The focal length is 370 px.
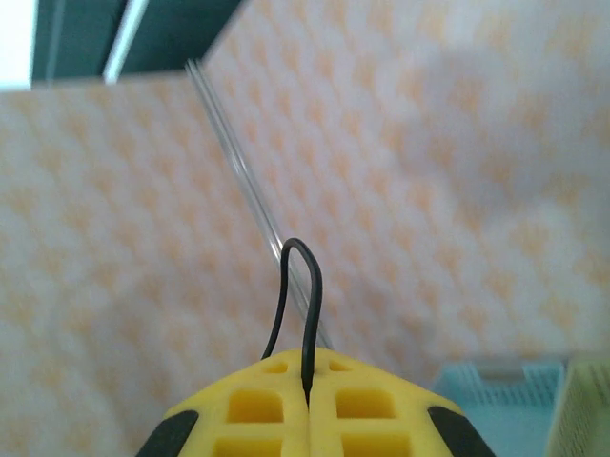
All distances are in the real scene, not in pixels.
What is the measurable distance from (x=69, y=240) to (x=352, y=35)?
64.7 centimetres

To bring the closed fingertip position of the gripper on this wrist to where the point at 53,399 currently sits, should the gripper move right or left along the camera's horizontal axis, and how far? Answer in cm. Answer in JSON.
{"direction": "left", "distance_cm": 43.4}

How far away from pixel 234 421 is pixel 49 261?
758 mm

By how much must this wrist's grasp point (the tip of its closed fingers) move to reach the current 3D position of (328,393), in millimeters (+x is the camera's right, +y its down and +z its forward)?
(3, -4, -24)

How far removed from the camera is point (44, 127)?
725mm

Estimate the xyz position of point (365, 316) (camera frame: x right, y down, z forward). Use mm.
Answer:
(134, 215, 879)

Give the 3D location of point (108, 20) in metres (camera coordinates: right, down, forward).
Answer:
(-0.796, -0.814, 1.463)

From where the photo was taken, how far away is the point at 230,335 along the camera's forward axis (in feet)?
2.807

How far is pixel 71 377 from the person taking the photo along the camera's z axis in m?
0.650

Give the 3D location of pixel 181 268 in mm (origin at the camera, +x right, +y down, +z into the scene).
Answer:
(-282, 94, 825)

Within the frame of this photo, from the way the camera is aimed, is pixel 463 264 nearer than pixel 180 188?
Yes

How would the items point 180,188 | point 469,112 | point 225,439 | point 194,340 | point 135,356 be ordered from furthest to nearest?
point 180,188 > point 194,340 > point 135,356 > point 469,112 > point 225,439

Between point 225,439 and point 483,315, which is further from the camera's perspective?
point 483,315

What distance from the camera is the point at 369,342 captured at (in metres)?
0.897

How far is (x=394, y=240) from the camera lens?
2.458 feet

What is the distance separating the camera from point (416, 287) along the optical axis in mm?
750

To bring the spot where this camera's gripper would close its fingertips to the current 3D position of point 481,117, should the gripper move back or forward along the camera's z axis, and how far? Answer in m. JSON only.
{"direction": "forward", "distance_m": 0.469}

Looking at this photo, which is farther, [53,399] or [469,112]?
[53,399]

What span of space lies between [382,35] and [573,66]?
0.943 feet

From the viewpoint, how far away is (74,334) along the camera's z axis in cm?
66.8

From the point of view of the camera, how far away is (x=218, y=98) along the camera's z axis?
0.976 meters

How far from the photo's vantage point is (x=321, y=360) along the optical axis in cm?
8.3

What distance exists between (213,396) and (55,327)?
2.433 feet

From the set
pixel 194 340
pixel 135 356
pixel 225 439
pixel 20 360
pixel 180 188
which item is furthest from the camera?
pixel 180 188

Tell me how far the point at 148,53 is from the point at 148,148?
2.686 feet

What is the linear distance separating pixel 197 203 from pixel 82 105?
314mm

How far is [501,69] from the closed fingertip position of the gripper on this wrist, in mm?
570
